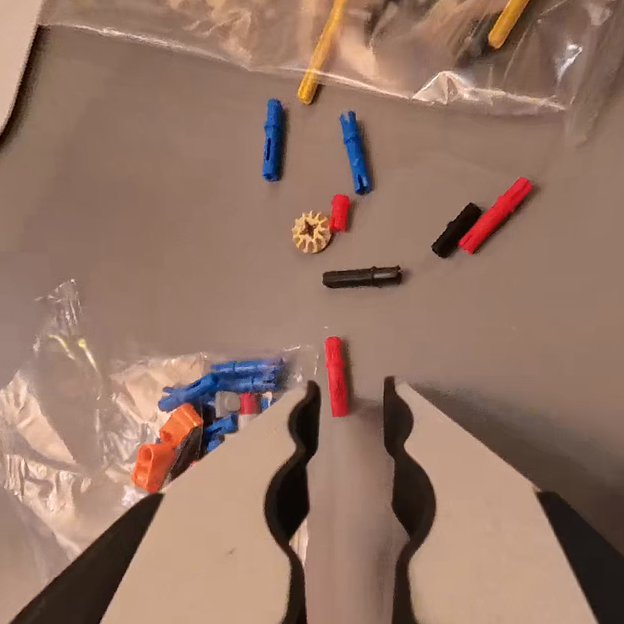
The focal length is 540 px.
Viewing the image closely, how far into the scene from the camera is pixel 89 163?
221mm

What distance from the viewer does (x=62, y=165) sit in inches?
8.90

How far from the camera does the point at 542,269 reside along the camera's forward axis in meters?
0.151

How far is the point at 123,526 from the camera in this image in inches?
3.28

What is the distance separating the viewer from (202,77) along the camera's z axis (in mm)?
211

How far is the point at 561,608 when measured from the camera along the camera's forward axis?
2.48 inches

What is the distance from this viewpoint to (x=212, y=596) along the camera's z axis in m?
0.068

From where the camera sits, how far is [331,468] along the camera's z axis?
15.7cm
